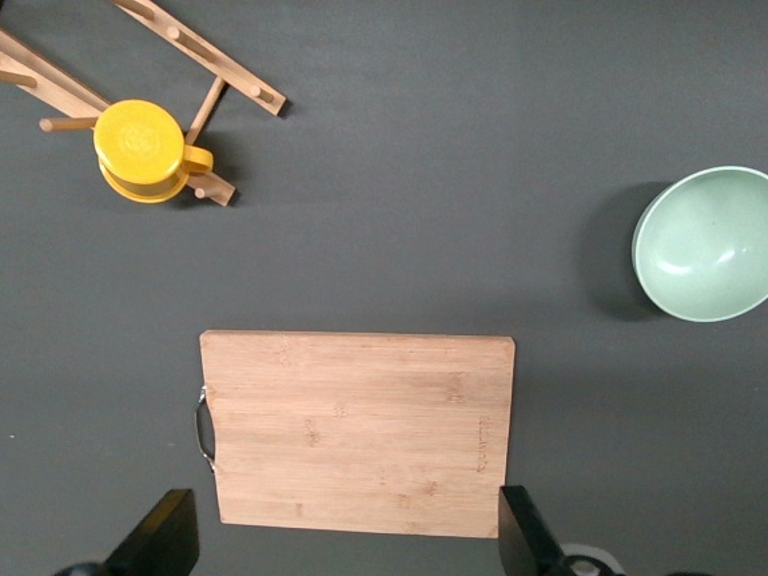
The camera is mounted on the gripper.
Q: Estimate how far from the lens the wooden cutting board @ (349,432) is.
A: 56.7 cm.
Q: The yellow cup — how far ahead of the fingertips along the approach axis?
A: 26.4 cm.
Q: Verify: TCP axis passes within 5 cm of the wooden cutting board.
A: No.
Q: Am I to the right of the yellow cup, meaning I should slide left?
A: Yes.
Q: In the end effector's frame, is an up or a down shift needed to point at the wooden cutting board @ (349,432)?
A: Down.
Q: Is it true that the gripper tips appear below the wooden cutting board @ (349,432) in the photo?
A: Yes.
